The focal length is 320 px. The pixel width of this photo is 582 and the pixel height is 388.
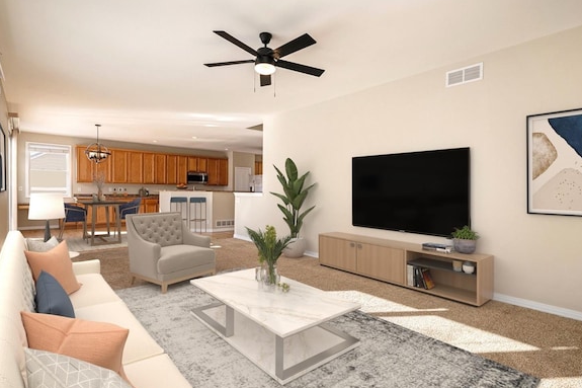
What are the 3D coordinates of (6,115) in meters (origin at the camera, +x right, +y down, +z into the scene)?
(-4.67, -1.28, 5.32)

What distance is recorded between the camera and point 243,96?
5283 mm

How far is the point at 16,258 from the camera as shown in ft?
6.01

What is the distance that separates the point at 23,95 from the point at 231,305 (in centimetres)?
534

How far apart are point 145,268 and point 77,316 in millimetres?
1776

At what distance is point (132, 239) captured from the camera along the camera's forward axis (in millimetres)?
3955

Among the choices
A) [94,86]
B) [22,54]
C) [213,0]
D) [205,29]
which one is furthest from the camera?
[94,86]

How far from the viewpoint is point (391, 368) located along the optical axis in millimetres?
2187

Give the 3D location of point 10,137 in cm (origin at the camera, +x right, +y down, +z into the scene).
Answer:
(-642, -130, 742)

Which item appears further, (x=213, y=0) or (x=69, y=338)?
(x=213, y=0)

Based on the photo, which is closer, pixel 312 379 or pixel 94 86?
pixel 312 379

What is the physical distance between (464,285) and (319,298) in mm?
2244

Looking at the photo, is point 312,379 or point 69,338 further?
point 312,379

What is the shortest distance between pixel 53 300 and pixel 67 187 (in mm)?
9152

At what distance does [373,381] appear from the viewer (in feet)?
6.69

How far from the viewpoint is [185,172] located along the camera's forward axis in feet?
35.8

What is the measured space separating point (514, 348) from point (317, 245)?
3.49 m

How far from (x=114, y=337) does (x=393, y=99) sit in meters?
4.36

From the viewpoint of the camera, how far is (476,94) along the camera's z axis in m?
3.70

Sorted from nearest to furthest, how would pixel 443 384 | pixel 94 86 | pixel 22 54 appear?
1. pixel 443 384
2. pixel 22 54
3. pixel 94 86

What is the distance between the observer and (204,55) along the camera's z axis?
11.9 ft

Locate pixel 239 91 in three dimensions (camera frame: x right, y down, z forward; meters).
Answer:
(-0.79, -1.57, 5.00)

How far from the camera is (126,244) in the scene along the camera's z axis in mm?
6648
